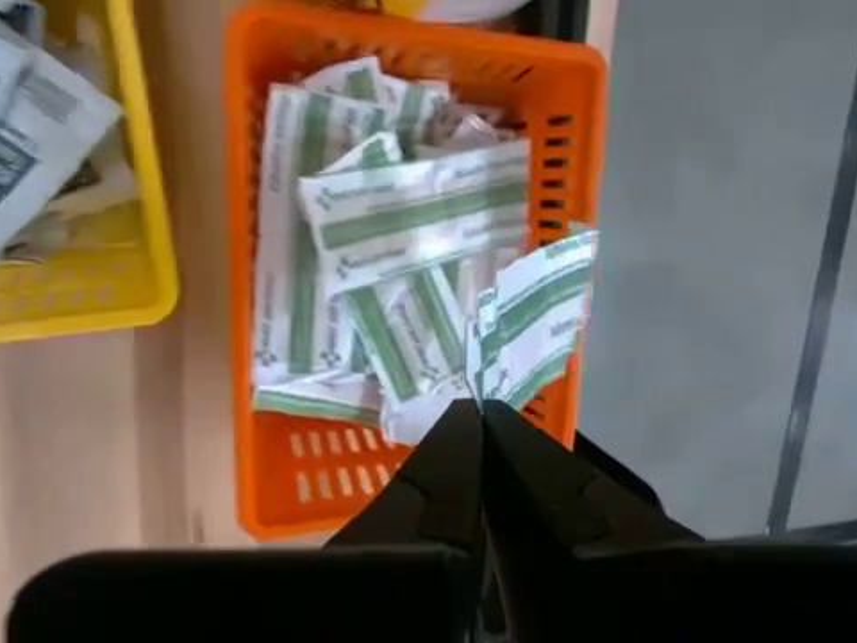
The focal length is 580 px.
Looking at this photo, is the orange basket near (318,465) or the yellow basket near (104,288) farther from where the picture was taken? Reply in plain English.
Comparing the orange basket near (318,465) with the yellow basket near (104,288), the object at greater depth is the orange basket.
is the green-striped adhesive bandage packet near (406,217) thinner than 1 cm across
no
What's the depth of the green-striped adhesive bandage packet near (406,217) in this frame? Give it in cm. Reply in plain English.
Measured from the camera, the green-striped adhesive bandage packet near (406,217) is 17.7 cm away.
